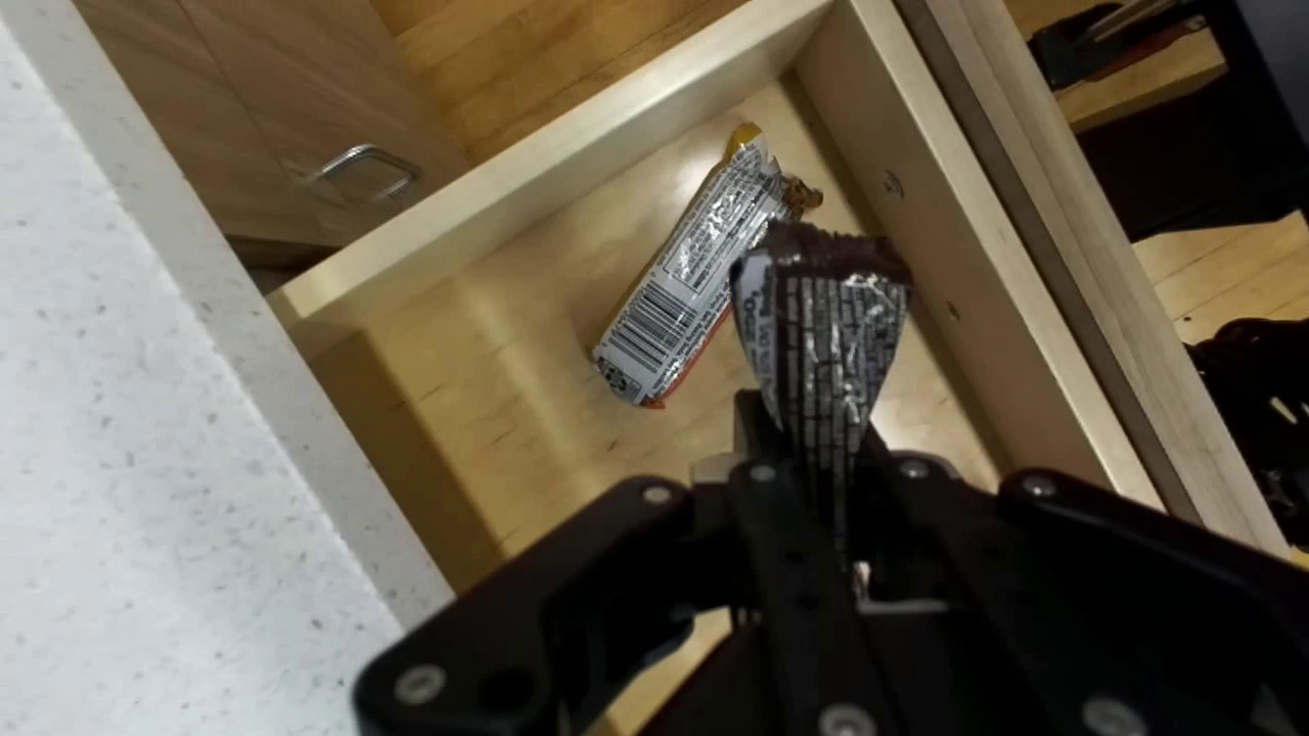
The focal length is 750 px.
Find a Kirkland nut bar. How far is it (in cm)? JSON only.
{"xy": [675, 308], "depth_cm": 31.0}
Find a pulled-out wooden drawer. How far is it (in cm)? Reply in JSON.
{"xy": [443, 320], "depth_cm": 33.9}
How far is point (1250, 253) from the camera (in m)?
1.058
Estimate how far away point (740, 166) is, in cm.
31.0
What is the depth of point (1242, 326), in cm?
40.3
